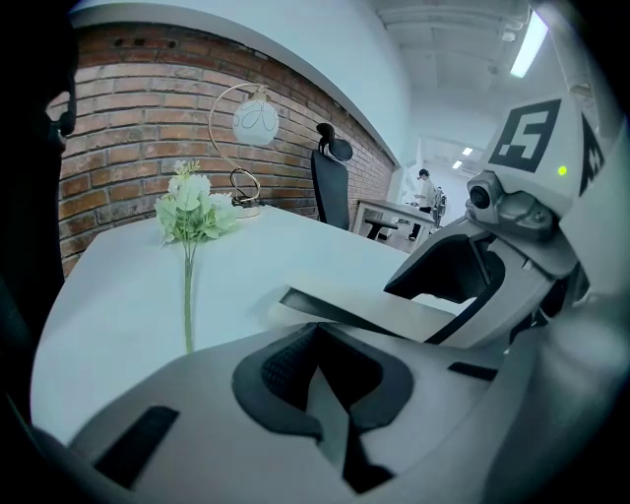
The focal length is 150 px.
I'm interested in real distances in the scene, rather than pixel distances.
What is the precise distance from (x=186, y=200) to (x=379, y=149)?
202.5cm

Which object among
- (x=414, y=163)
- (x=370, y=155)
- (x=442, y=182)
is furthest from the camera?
(x=442, y=182)

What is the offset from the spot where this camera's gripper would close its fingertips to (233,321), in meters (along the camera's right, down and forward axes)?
(-0.083, 0.010, 0.007)

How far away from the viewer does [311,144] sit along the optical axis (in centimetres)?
77.2

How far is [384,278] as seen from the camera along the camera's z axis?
0.218 meters

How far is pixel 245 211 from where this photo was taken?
1.260 feet

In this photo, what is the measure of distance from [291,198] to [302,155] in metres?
0.261

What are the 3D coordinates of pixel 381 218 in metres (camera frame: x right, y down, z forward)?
(0.985, -0.509, 2.132)

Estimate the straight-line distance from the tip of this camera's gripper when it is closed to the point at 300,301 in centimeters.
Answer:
5.0

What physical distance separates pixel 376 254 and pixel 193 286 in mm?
308

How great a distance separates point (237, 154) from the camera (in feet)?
1.639

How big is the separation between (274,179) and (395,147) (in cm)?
185.2

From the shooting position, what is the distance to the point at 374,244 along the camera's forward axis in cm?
33.9

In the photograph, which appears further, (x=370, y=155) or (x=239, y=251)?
(x=370, y=155)

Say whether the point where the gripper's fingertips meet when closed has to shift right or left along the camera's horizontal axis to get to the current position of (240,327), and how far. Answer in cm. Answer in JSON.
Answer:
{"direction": "left", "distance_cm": 7.5}

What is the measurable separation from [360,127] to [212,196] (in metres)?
1.430

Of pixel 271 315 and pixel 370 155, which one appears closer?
pixel 271 315

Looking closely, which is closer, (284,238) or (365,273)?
(365,273)

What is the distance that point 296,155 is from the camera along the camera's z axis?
0.730 m

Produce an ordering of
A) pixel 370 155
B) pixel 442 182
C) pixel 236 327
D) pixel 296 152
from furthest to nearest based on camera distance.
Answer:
1. pixel 442 182
2. pixel 370 155
3. pixel 296 152
4. pixel 236 327

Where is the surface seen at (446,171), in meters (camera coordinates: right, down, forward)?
(3.864, -2.380, 3.265)

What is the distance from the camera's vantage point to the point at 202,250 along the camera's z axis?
20.9 cm

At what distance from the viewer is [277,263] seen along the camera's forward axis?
214mm

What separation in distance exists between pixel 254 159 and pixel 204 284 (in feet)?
2.067

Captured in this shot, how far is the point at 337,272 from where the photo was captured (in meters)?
0.215

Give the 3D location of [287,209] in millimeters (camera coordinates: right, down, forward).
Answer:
(-170, -247, 839)
